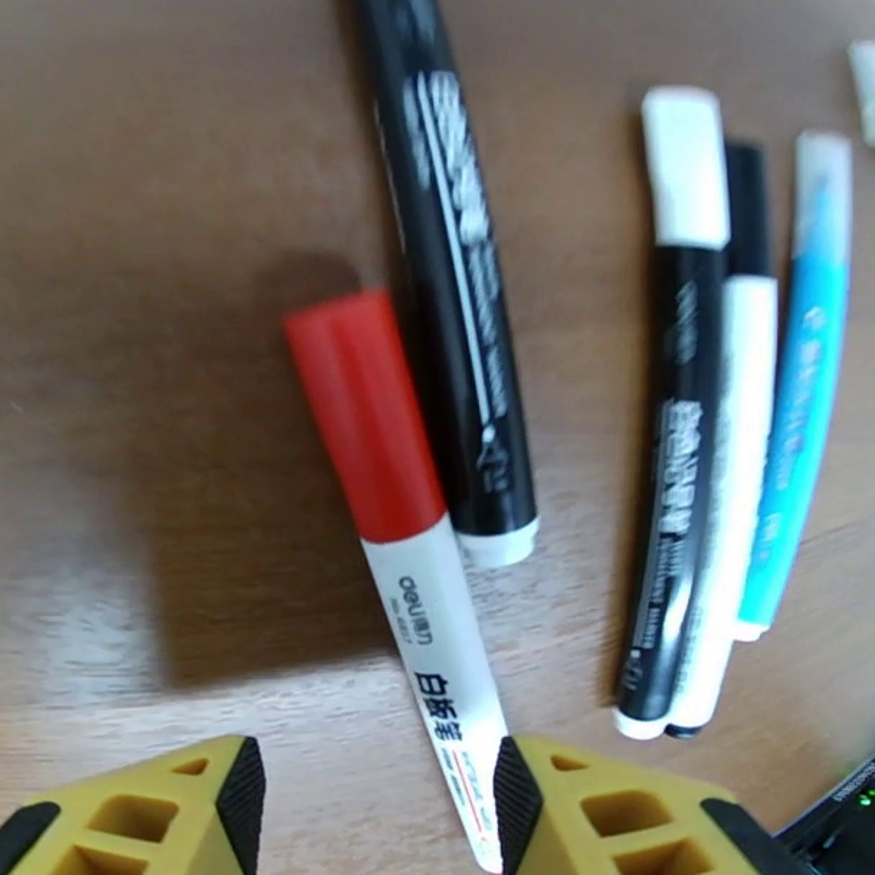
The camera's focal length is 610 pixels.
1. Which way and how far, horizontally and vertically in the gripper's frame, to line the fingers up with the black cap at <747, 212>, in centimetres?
The gripper should go 7.4cm right and 8.3cm up.
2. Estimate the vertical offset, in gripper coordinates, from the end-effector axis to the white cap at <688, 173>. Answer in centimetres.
Move the gripper 8.9cm up.
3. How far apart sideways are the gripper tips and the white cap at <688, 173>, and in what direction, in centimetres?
It comes to 5.7cm right.
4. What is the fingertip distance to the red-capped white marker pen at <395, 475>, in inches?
The gap is 1.8in.
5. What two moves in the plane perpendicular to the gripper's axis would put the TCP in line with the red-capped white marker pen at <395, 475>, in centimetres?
Move the gripper 0.1cm left and 3.9cm up.
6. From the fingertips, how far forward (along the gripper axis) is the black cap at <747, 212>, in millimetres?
About 55mm, forward only.
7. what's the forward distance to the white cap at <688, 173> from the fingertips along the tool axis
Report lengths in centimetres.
Close to 5.3cm.
